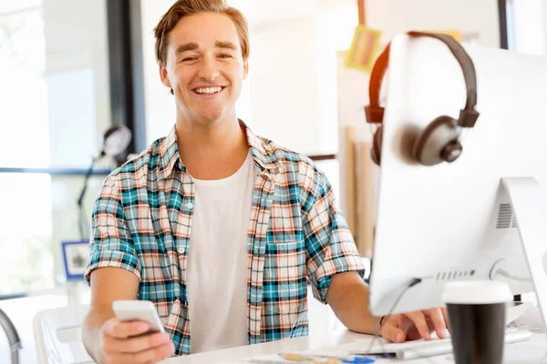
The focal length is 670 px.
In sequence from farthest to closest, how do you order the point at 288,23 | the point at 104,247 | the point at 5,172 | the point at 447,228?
the point at 288,23, the point at 5,172, the point at 104,247, the point at 447,228

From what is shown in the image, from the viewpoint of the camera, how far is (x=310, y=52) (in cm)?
357

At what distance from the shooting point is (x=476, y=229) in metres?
0.86

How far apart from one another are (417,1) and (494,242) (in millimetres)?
2204

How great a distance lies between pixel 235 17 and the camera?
1662mm

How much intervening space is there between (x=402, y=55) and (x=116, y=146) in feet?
8.36

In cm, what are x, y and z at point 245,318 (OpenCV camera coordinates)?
(-6, 30, 147)

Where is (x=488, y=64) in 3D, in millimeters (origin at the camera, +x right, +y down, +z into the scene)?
(278, -153, 861)

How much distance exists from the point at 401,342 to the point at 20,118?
2517 millimetres

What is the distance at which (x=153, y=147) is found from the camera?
5.15 ft

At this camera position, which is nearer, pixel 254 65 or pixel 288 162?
pixel 288 162

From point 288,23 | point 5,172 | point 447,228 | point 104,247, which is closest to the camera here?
point 447,228

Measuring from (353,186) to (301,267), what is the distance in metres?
1.53

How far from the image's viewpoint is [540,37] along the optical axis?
2678 millimetres

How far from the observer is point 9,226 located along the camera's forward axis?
299cm

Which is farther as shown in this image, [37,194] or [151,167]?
[37,194]

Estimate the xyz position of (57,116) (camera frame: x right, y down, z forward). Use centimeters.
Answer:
(-106, -32, 329)

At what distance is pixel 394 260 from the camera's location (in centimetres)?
78

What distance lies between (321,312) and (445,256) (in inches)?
59.9

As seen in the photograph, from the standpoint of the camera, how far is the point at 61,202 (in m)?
3.29

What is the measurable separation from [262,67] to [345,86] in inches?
31.6

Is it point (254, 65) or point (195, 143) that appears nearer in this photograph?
point (195, 143)

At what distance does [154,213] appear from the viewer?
147cm
